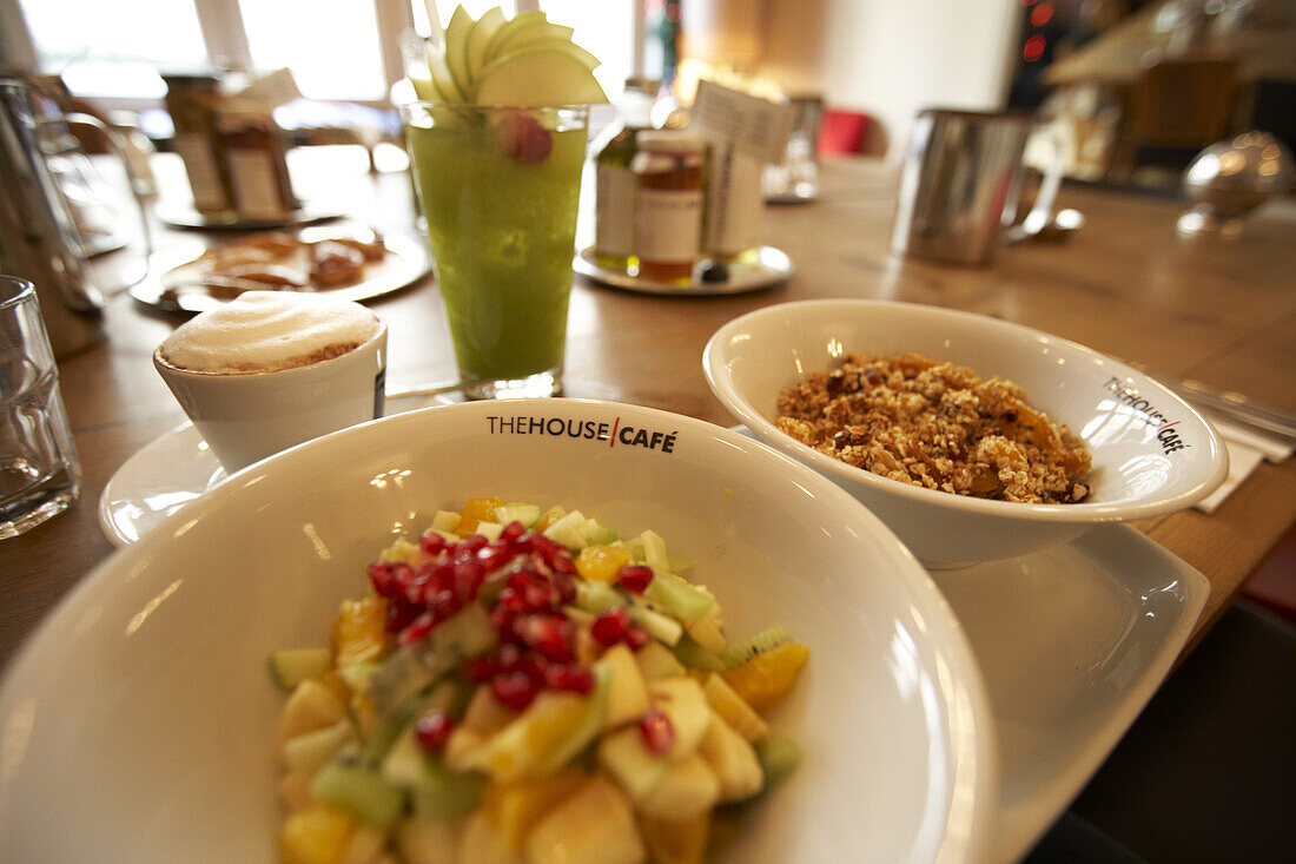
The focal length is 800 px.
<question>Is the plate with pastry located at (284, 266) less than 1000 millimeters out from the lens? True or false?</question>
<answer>true</answer>
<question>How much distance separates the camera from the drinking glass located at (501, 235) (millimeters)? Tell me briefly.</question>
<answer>Approximately 372 millimeters.</answer>
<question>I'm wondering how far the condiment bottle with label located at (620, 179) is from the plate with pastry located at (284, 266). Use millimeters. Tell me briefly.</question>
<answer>Roughly 249 millimeters in a straight line.</answer>
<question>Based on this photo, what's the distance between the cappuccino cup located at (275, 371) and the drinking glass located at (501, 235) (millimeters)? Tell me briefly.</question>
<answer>They're about 127 millimeters apart.</answer>
